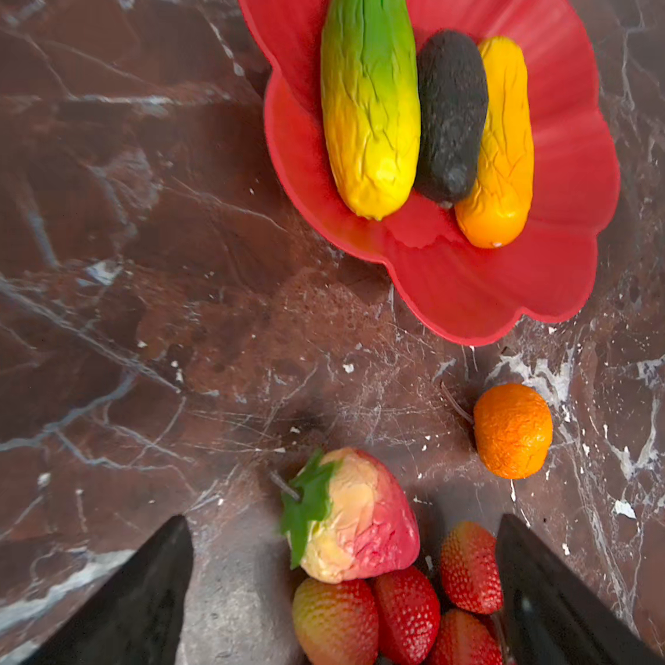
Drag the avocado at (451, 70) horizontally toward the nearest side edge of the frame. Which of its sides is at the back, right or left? left
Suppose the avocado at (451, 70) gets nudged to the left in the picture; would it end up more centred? yes
